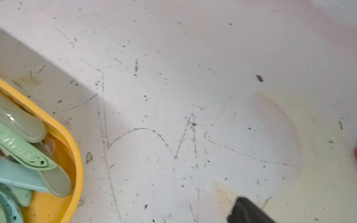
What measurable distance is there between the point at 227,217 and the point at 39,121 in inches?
8.13

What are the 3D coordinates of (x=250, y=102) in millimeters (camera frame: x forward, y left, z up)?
(362, -74, 13)

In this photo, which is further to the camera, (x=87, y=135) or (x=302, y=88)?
(x=302, y=88)

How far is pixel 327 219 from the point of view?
35.9cm

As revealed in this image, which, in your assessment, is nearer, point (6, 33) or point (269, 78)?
point (6, 33)

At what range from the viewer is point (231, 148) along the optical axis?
13.67 inches

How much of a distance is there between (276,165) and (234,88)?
82mm

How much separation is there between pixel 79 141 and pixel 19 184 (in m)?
0.074

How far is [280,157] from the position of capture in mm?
358

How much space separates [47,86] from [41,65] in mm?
26

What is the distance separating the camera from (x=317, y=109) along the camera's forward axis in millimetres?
378

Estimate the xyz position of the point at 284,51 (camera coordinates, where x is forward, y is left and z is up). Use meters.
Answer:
(0.382, -0.117, 0.068)

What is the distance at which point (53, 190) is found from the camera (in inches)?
10.62

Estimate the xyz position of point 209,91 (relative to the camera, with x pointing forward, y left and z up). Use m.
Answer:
(0.352, -0.031, 0.023)

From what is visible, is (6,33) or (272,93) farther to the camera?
(272,93)

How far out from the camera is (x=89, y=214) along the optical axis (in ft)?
0.981

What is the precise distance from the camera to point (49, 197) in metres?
0.289

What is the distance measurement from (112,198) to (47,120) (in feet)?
0.362

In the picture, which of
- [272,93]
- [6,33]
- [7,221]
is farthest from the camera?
[272,93]

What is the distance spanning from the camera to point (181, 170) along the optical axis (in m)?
0.329

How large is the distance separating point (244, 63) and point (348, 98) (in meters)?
0.112

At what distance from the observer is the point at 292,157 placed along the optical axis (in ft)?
1.187

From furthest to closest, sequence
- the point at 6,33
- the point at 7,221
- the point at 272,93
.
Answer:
the point at 272,93, the point at 6,33, the point at 7,221
